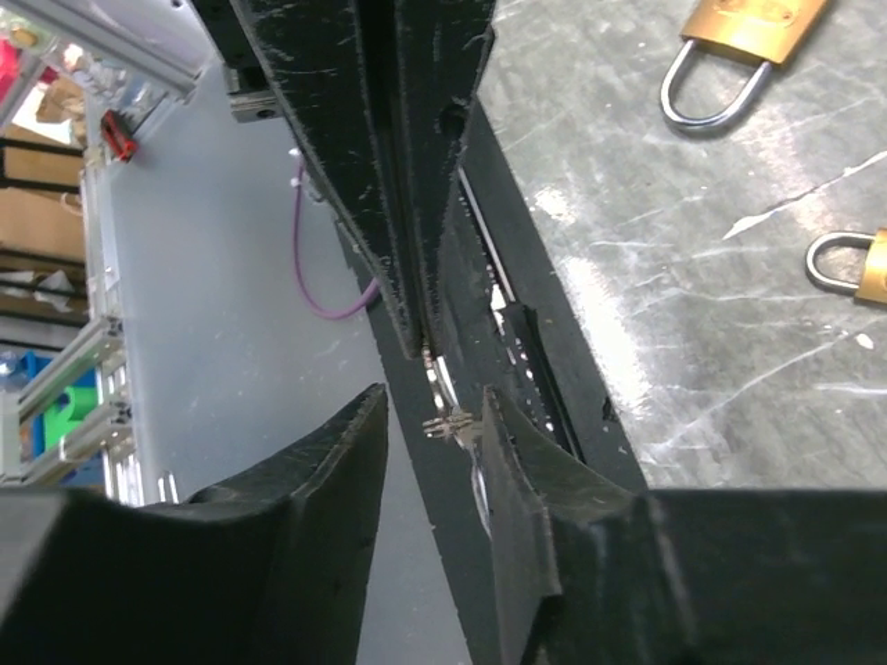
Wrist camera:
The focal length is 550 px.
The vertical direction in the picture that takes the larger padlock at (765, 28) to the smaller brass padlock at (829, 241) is down.
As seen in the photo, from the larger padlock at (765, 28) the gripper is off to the left.
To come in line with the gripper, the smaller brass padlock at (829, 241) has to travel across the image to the left.
